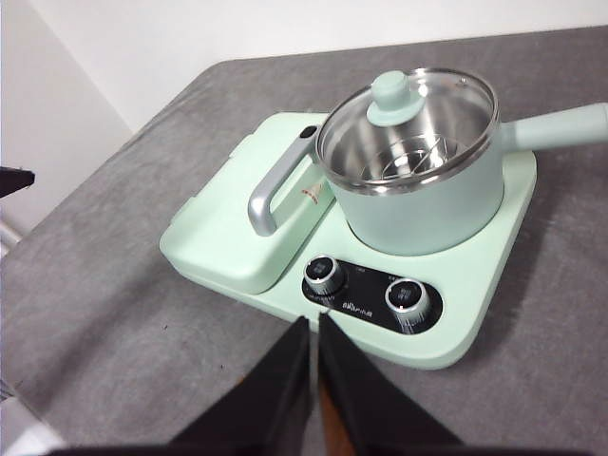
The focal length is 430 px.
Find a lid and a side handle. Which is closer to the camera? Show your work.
Lid: at (414, 127), depth ~ 34.4 cm
Side handle: at (258, 209), depth ~ 41.4 cm
Compare the depths: 34.4 < 41.4
Answer: lid
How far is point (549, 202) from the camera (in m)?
0.438
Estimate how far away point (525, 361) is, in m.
0.345
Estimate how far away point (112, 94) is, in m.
1.492
